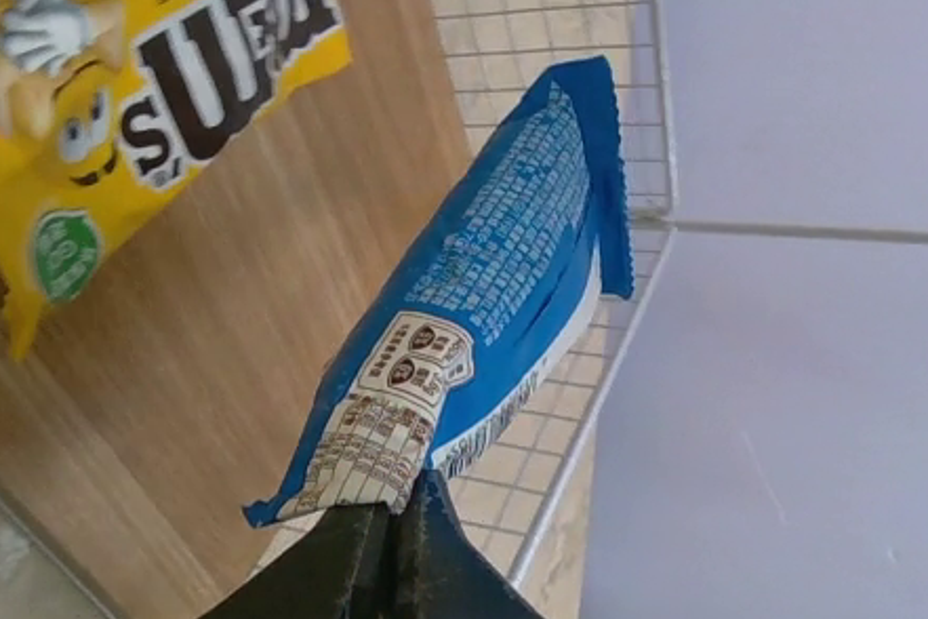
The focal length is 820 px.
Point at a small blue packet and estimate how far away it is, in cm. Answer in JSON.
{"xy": [491, 293], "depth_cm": 14.5}
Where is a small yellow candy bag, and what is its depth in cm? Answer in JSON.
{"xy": [66, 30], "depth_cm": 12.4}
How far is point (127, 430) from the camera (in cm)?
17.2
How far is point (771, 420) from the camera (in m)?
0.493
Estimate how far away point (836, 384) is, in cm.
47.4
